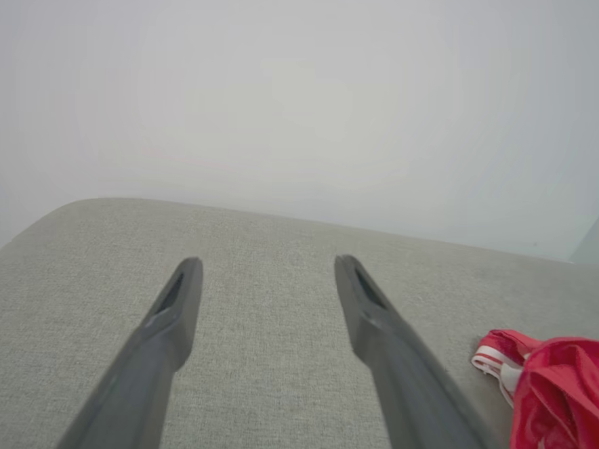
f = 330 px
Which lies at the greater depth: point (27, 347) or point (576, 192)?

point (576, 192)

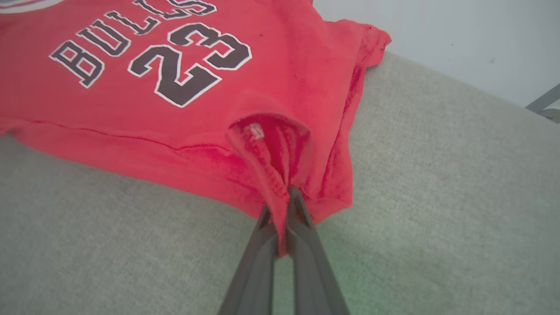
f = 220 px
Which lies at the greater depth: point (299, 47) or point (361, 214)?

point (299, 47)

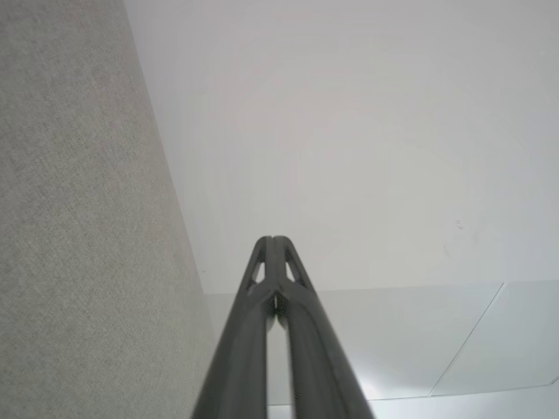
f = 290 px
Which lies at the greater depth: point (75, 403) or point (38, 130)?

point (75, 403)

